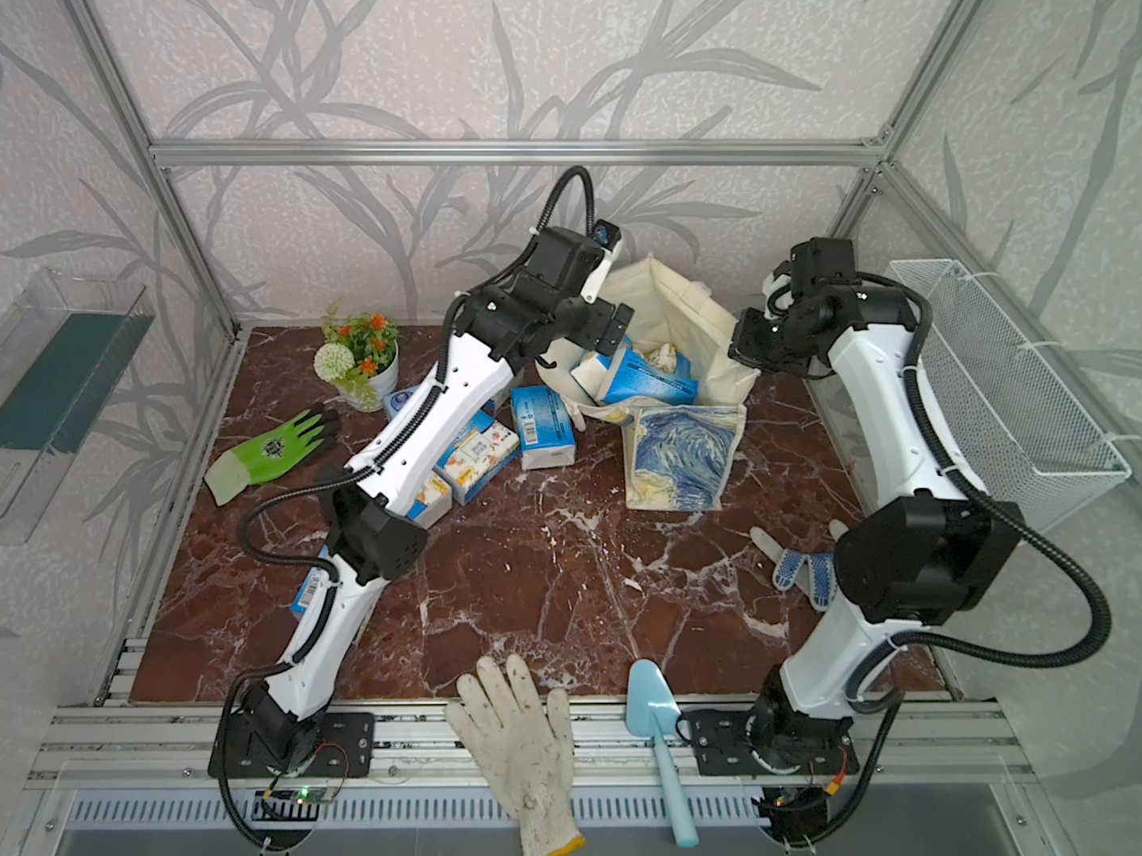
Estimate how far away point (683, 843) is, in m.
0.666
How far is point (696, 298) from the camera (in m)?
0.885
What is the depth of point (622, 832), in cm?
69.9
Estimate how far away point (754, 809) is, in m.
0.723
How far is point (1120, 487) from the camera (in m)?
0.601
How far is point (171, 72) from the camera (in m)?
0.877
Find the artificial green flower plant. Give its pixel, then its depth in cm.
(353, 351), 98.9 cm
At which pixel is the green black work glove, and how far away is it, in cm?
(313, 437), 103.2 cm
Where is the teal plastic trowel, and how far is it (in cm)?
(652, 712), 77.4 cm
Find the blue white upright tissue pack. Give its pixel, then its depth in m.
(543, 425), 0.978 m
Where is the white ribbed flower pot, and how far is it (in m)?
(368, 395), 0.967 m
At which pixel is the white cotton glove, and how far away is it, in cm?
(529, 761), 72.2 cm
